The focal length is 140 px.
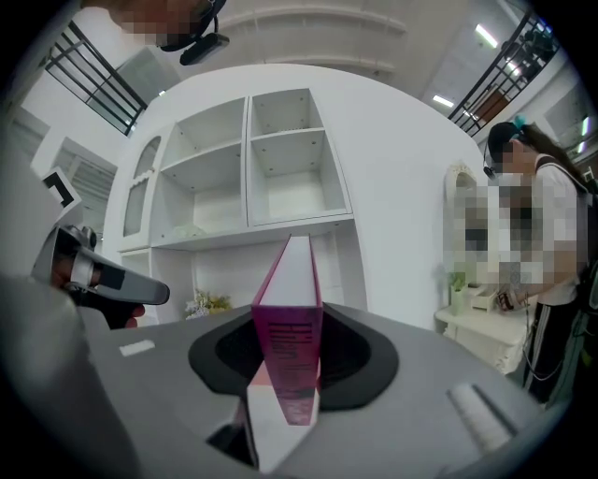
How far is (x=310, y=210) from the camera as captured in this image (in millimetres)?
610

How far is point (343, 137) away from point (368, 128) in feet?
0.65

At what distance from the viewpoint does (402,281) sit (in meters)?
0.52

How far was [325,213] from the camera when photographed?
1.219ft

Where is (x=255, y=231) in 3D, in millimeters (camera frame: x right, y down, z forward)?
(-111, -6, 376)

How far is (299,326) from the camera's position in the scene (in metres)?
0.07

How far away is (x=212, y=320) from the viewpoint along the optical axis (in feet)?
0.20

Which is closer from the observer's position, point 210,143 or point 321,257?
point 321,257

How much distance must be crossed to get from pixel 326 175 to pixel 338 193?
151mm

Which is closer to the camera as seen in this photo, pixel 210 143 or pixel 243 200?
pixel 243 200

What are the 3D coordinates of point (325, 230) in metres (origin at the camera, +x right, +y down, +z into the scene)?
(0.106, -0.012, 0.504)

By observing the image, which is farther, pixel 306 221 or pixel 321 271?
pixel 321 271

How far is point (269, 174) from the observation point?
0.64 m

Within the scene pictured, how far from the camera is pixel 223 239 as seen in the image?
417 millimetres

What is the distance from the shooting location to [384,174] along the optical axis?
2.038ft

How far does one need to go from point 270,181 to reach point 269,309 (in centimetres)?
65.9

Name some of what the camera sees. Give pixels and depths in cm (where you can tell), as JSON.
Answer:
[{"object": "person", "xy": [537, 244]}, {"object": "book", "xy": [288, 341], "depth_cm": 7.5}]

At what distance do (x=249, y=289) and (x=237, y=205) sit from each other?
0.39 meters
